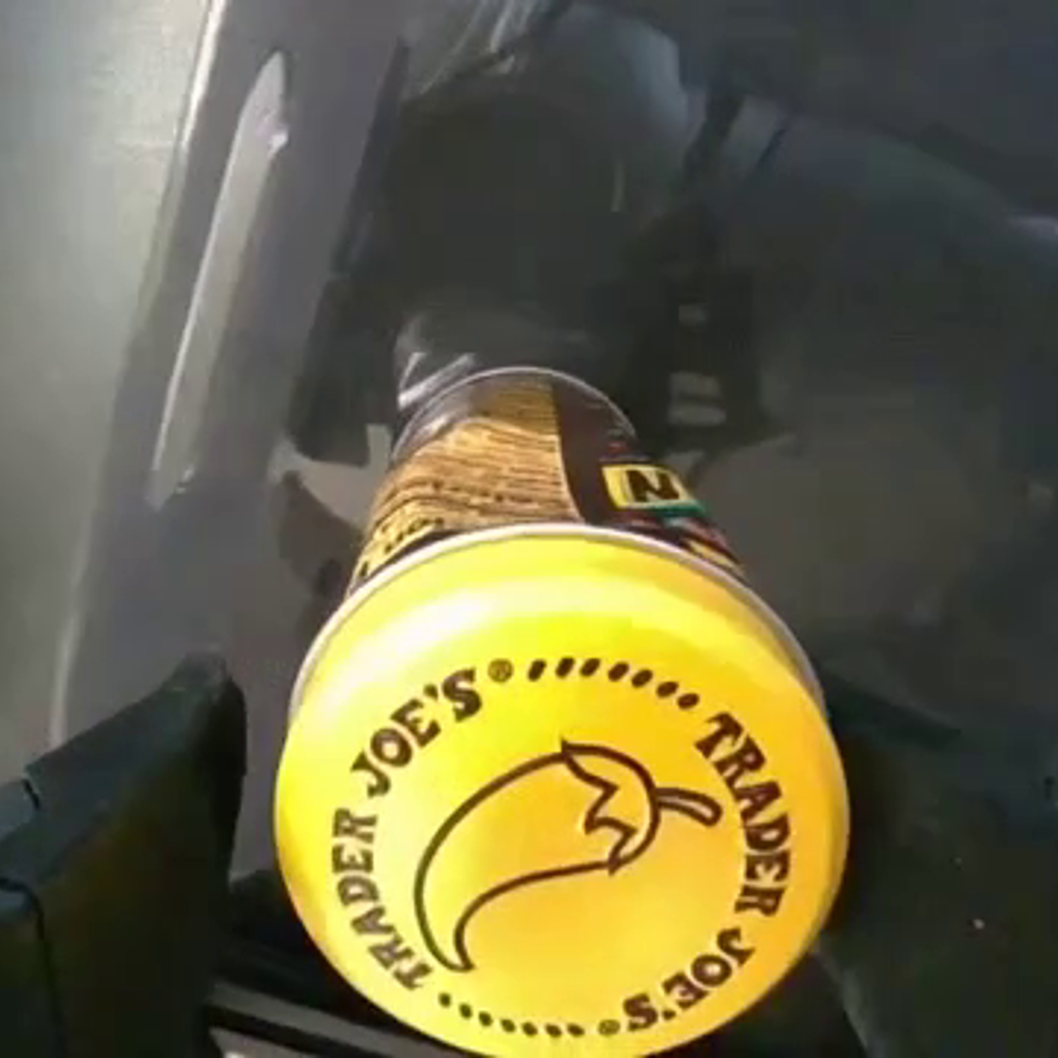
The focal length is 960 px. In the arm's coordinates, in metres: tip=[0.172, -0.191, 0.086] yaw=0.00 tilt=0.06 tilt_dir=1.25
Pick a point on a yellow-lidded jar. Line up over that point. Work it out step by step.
Yellow-lidded jar: at (559, 809)
Where the gripper would land: (493, 704)
Offset right in the picture ≈ 0.001 m
Offset up in the picture ≈ 0.007 m, after correcting for the viewing angle (in raw pixels, the point is below the landing spot)
Picture right, in the arm's axes = (cos(yaw), sin(yaw)) = (cos(0.00), sin(0.00)) = (1.000, 0.000)
Picture up, in the arm's axes = (-sin(yaw), cos(yaw)) = (0.000, 1.000)
Move = offset right · picture right + offset up · picture up = 0.001 · (1.000, 0.000) + 0.007 · (0.000, 1.000) = (0.001, 0.007) m
New position = tip + move = (0.172, -0.191) + (0.001, 0.007) = (0.173, -0.184) m
Length of the move = √(0.001² + 0.007²) = 0.007 m
Already lined up (within 0.02 m)? 0.007 < 0.02, so yes
